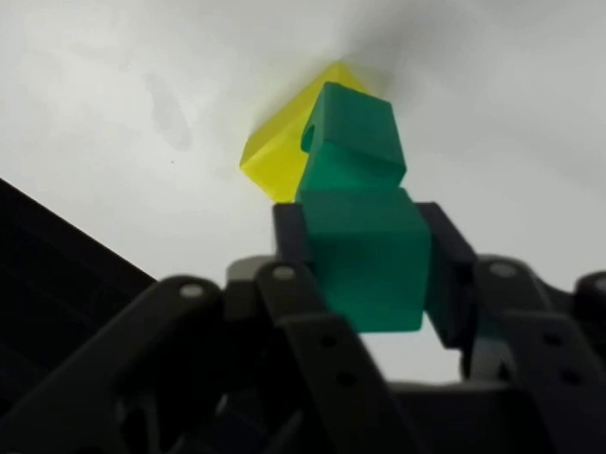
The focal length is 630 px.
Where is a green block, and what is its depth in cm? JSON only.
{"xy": [368, 230], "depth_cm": 14.8}
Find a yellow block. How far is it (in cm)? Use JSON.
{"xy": [272, 157], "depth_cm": 27.4}
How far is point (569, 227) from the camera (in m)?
0.30
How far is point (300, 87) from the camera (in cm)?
29.0
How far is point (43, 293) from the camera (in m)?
1.31
